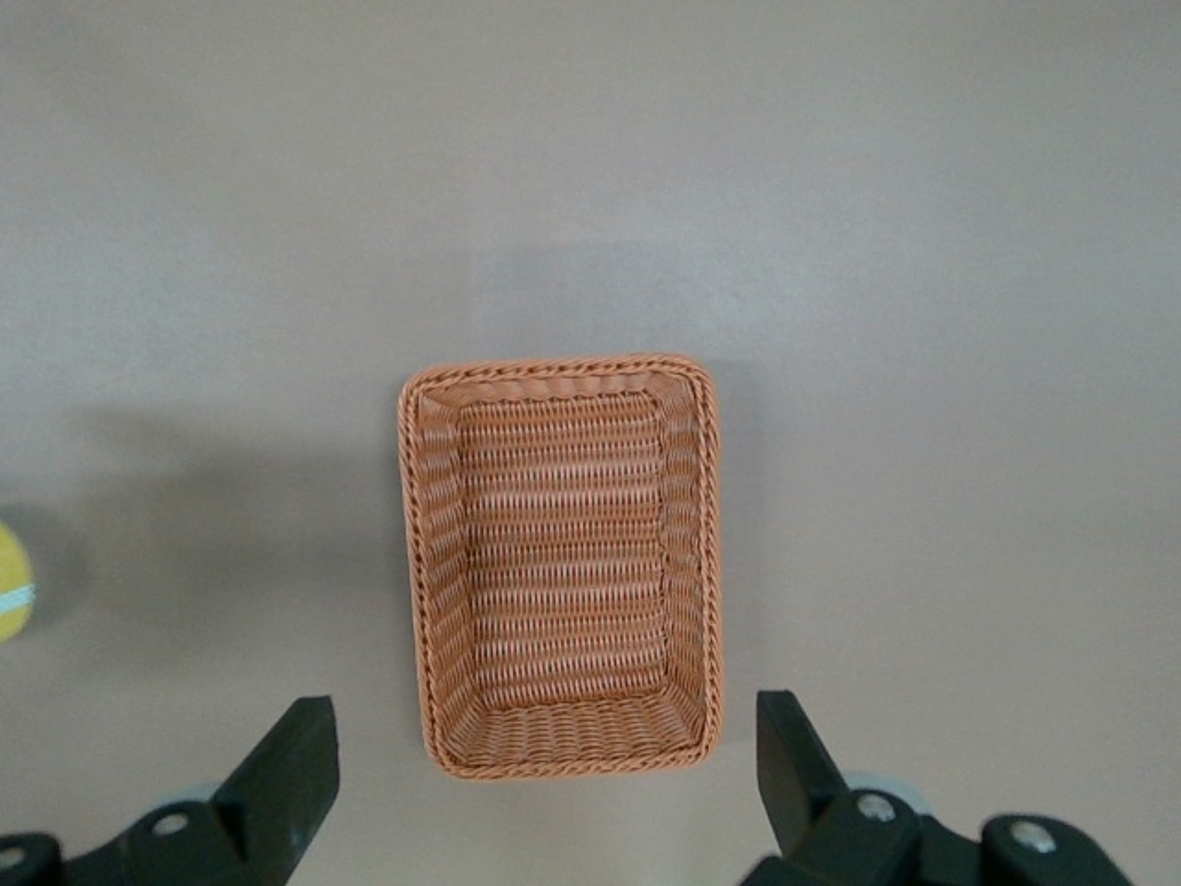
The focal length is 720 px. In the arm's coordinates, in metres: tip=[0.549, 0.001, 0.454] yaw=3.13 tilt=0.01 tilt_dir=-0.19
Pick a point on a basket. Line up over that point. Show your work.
Basket: at (560, 478)
Going straight down, the gripper lands at: (582, 456)
Gap right in the image ≈ -0.020 m
Gap up in the image ≈ -0.020 m
Image right, in the arm's axes = (cos(yaw), sin(yaw)) = (cos(3.13), sin(3.13)) = (-1.000, 0.012)
Image up, in the arm's axes = (-sin(yaw), cos(yaw)) = (-0.012, -1.000)
Move = gap right · image right + gap up · image up = -0.020 · (-1.000, 0.012) + (-0.020) · (-0.012, -1.000) = (0.020, 0.020) m
New position = tip + move = (0.549, 0.001) + (0.020, 0.020) = (0.569, 0.021) m
Length of the move = √(0.020² + 0.020²) = 0.028 m
Lined up already (within 0.02 m)? 0.028 ≥ 0.02, so no
